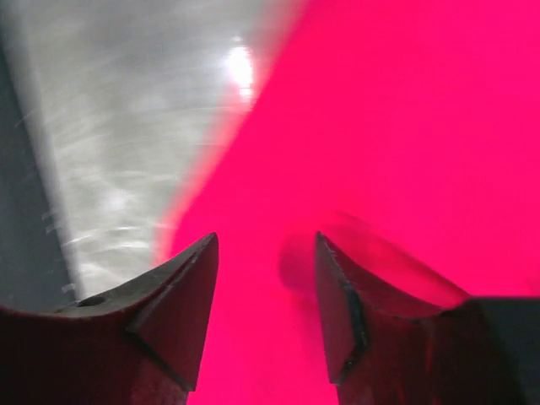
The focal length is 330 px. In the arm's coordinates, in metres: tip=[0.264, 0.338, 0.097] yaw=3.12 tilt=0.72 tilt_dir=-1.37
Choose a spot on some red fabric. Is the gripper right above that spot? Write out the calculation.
Red fabric: pixel (391, 131)
Going straight down, the gripper lands at: (290, 210)
Error right in the picture ~ 0.060 m
Error up in the picture ~ 0.050 m
Picture right, in the arm's axes = (cos(yaw), sin(yaw)) = (cos(3.12), sin(3.12)) = (-1.000, 0.022)
Picture up, in the arm's axes = (-sin(yaw), cos(yaw)) = (-0.022, -1.000)
Move = error right * picture right + error up * picture up = 0.060 * (-1.000, 0.022) + 0.050 * (-0.022, -1.000) = (-0.061, -0.049) m
New position = tip + move = (0.264, 0.338) + (-0.061, -0.049) = (0.203, 0.289) m
Distance to move = sqrt((-0.061)**2 + (-0.049)**2) = 0.078 m
Lined up (within 0.02 m)? 0.078 >= 0.02, so no
